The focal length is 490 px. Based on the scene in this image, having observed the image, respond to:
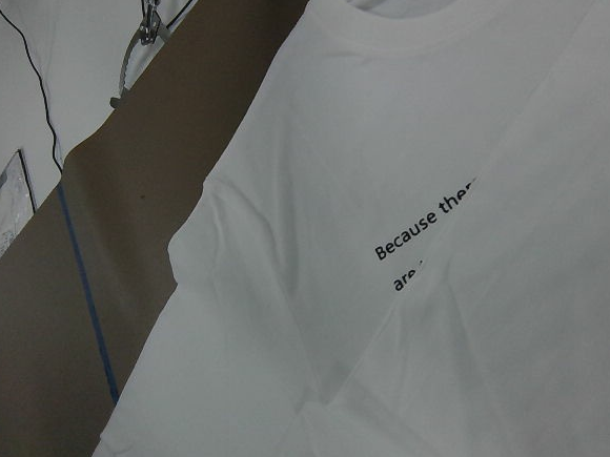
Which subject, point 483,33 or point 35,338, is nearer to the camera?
point 483,33

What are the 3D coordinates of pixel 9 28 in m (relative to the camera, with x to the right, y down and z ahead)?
(-0.590, -0.400, 0.972)

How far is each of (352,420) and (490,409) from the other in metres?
0.088

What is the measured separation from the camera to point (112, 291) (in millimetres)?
481

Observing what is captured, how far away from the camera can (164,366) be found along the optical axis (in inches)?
16.61

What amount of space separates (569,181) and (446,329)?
104 millimetres

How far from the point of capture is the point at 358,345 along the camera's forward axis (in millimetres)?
314

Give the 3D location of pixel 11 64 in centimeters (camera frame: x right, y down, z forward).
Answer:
(-57.4, -32.1, 94.9)

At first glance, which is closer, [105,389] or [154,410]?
[154,410]

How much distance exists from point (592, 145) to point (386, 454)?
20.7 centimetres

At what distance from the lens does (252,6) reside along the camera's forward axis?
1.348 feet

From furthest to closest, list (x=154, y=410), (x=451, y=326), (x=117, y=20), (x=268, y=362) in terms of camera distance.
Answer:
(x=117, y=20)
(x=154, y=410)
(x=268, y=362)
(x=451, y=326)

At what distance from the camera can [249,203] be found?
0.385 meters

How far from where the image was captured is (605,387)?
9.10 inches

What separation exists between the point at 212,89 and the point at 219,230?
5.01 inches

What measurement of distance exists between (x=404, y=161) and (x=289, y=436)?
0.666ft

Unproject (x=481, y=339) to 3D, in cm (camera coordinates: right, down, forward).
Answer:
(9.7, 6.1, 26.7)

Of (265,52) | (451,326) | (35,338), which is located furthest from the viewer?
(35,338)

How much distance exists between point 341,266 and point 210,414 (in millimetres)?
165

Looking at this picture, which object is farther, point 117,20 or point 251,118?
point 117,20

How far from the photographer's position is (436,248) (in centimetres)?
29.0

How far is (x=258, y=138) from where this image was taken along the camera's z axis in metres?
0.388

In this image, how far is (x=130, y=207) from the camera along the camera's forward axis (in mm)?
480
